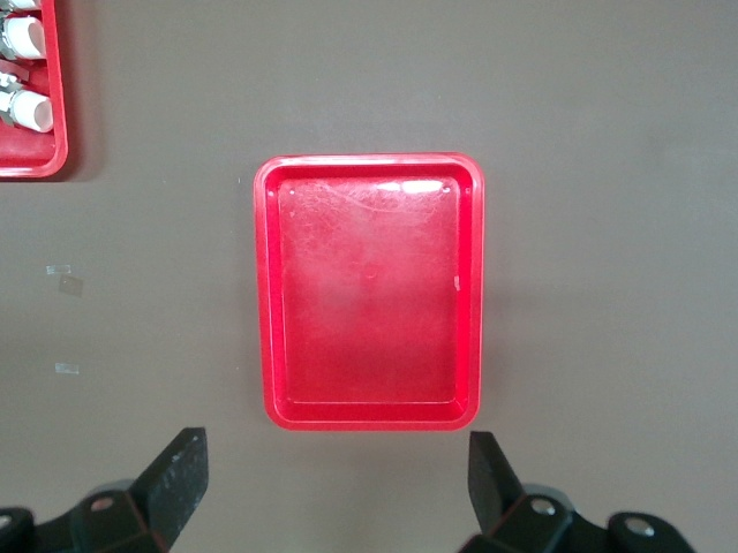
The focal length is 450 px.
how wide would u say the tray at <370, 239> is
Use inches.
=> 10.3 inches
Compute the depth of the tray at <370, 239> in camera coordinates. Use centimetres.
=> 54.3 centimetres
